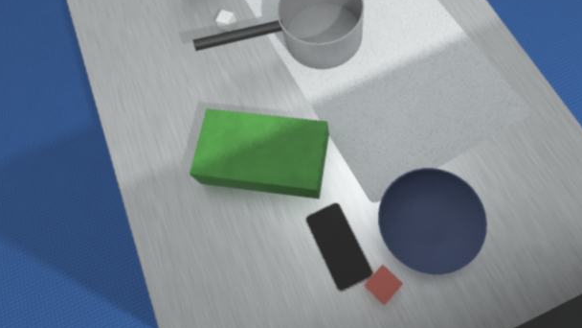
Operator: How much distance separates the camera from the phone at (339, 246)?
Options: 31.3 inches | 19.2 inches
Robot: 31.3 inches
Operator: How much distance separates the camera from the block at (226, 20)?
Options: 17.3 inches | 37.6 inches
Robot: 37.6 inches
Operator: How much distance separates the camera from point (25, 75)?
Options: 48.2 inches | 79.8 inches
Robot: 79.8 inches
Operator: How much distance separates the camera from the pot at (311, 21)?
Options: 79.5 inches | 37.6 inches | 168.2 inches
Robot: 37.6 inches
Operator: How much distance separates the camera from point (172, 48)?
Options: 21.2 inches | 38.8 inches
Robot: 38.8 inches
